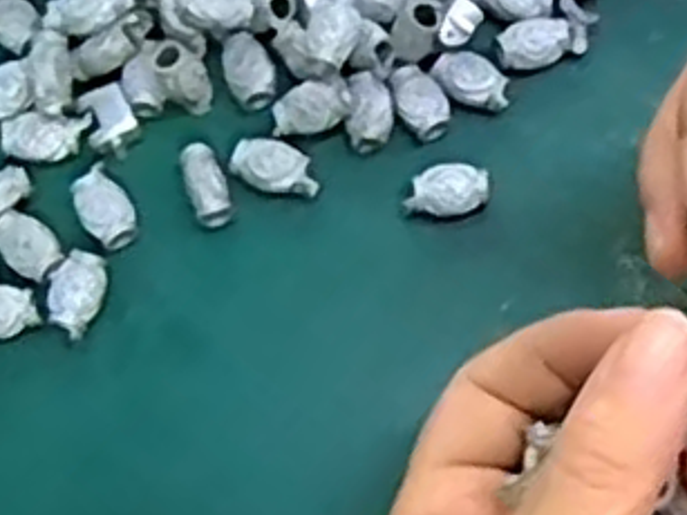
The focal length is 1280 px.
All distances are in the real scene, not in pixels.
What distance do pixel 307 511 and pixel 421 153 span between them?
0.094 m

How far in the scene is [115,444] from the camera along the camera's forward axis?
30.7 cm

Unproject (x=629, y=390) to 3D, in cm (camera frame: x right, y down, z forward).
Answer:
(4.9, 2.3, 21.6)

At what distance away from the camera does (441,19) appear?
321mm

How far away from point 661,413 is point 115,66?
0.576ft

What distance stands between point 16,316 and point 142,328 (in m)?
0.030

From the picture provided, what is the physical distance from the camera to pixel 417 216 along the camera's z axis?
12.54 inches

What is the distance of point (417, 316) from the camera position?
1.025 feet

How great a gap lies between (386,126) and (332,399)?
0.070 m

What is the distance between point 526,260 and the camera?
0.316m

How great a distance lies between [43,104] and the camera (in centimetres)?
32.2

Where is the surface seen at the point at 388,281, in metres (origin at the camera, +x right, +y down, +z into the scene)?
(0.011, 0.006, 0.315)

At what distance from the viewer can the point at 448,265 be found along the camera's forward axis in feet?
1.038

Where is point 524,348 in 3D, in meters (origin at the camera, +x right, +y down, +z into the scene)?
(0.036, 0.018, 0.254)

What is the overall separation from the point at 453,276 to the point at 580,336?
70mm

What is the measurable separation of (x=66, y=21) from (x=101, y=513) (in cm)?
12.1

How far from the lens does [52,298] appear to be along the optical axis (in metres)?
0.310

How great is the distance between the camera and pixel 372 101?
32.2cm
